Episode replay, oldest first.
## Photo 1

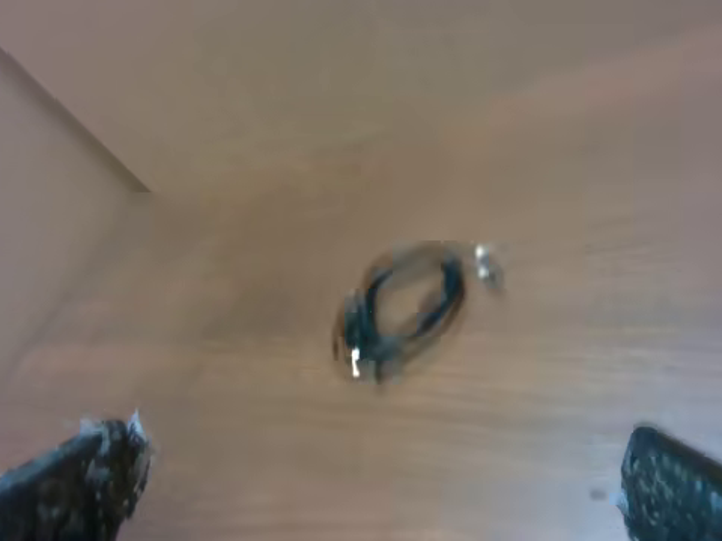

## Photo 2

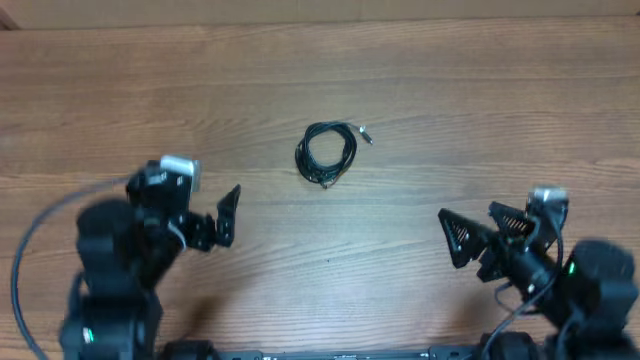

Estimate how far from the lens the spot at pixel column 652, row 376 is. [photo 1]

roughly 0.334 metres

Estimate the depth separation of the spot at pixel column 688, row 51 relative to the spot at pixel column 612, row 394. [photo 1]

roughly 0.161 metres

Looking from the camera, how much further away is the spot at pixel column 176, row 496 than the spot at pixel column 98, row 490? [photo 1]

roughly 0.423 metres

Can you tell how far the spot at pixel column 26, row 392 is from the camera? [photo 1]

roughly 0.818 metres

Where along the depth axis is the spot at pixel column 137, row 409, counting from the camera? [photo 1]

roughly 0.632 metres

